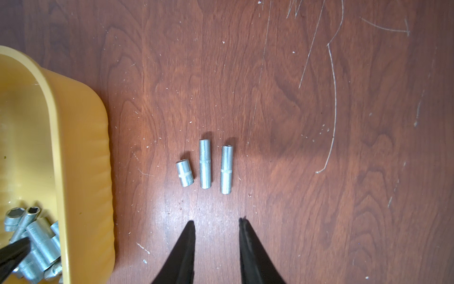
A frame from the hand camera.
Operator: which direction should the robot hand go, and how much, to face the long socket at (204, 143) straight on
Use cm. Leave out the unit. Positive means right and down.
Robot: [-1.7, -1.5]
Operator: For the next grasp on the smaller socket at (183, 167), shift left or shift right?
Robot: left
Operator: Camera view: the yellow storage box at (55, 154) left or right of the gripper?
Robot: left
Operator: Which direction, up or down in its own view, must the hand go to point right at the yellow storage box?
Robot: up
